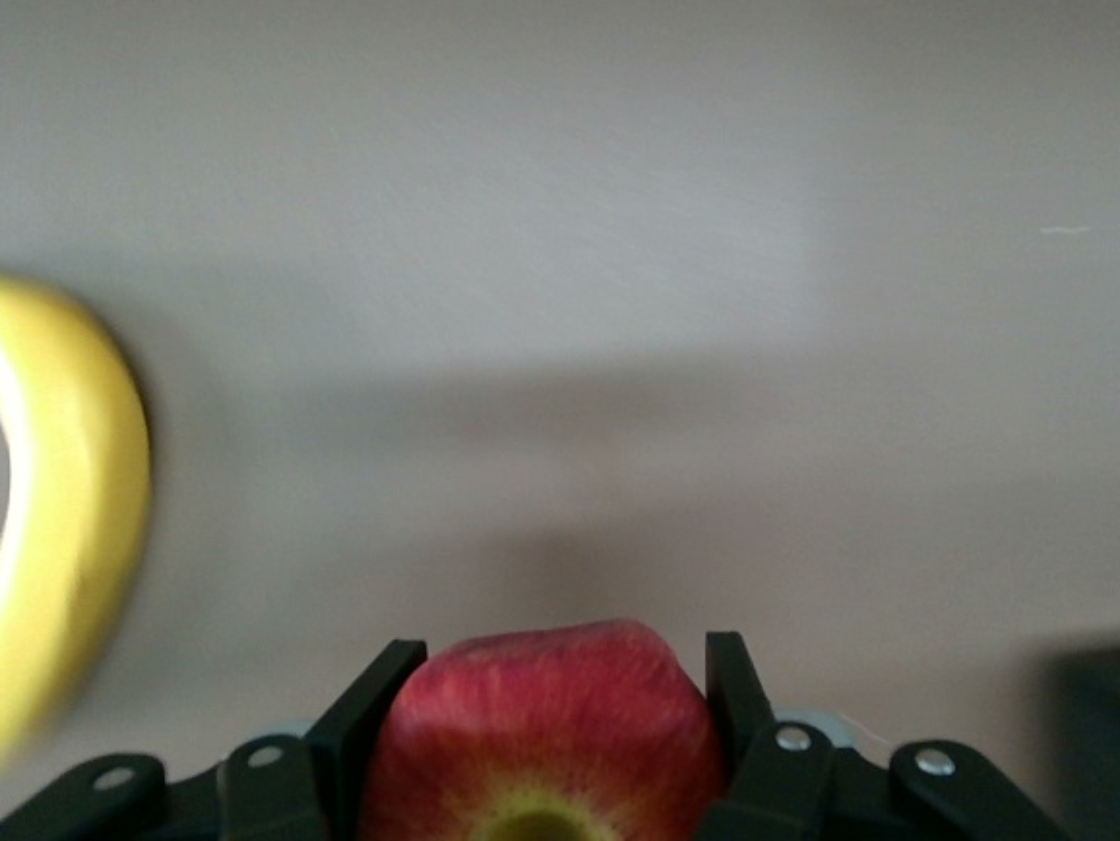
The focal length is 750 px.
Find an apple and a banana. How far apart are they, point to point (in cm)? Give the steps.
Apple: at (574, 733), depth ≈ 12.2 cm
Banana: at (61, 390), depth ≈ 26.4 cm
Difference across the image ≈ 19.7 cm
Depth difference = 26.4 − 12.2 = 14.2 cm
Total distance = √(difference across the image² + depth difference²) = √(19.7² + 14.2²) = 24.3 cm
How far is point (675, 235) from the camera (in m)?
0.299
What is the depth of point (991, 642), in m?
0.320
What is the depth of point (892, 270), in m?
0.304
